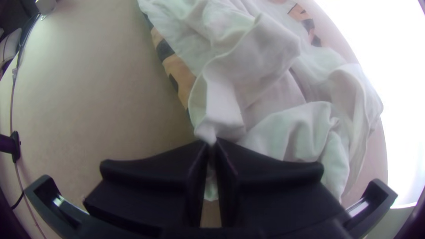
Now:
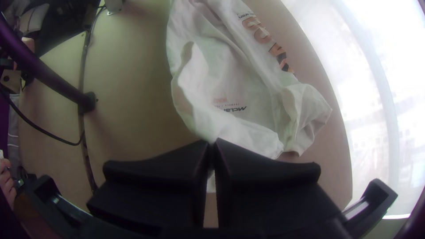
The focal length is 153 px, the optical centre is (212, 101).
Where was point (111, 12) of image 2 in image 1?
[44, 15]
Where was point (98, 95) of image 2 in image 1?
[21, 135]
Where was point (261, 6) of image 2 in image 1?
out of view
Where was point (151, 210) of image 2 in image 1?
on the gripper
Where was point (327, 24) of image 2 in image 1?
out of view
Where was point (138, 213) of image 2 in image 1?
on the gripper
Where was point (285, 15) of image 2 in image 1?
out of view
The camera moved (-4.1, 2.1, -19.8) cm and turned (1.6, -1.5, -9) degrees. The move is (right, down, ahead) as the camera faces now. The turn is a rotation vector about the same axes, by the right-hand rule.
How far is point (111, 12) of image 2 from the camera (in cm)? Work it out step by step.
Same point in image 1: (44, 15)
Lens distortion: too large to triangulate
Estimated depth ≈ 34.9 cm
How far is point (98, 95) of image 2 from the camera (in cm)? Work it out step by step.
Same point in image 1: (21, 135)
Lens distortion: too large to triangulate
Estimated depth ≈ 27.6 cm
